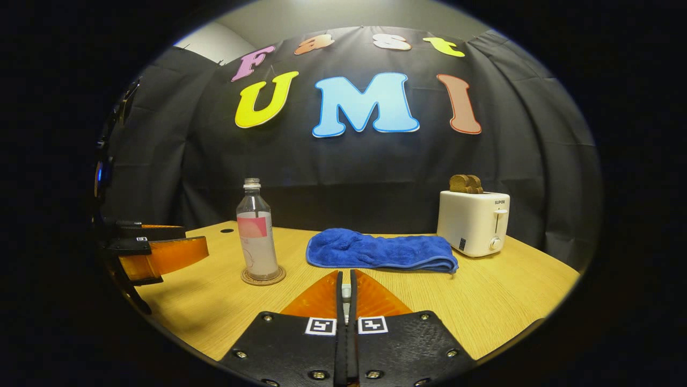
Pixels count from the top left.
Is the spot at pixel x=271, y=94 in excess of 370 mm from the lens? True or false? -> true
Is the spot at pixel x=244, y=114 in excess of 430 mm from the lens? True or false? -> true
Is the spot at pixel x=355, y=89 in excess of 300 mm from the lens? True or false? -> true
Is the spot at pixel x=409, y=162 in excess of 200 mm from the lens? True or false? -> true
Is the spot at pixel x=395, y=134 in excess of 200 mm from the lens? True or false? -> true
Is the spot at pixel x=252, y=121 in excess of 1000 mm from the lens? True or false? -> false
